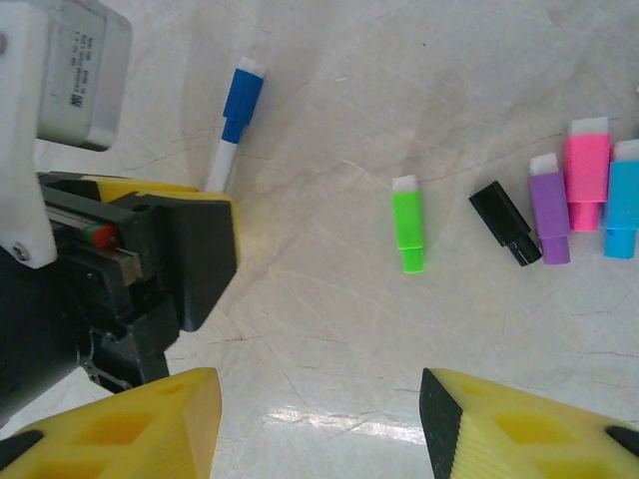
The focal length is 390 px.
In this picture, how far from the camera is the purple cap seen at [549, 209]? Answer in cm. 14.5
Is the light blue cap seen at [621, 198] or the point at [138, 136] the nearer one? light blue cap seen at [621, 198]
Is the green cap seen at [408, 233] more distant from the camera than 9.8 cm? Yes
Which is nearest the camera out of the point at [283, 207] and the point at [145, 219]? point at [145, 219]
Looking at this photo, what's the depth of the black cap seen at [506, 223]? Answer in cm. 15.3
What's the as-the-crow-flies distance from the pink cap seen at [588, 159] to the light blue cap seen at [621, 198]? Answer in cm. 1.7
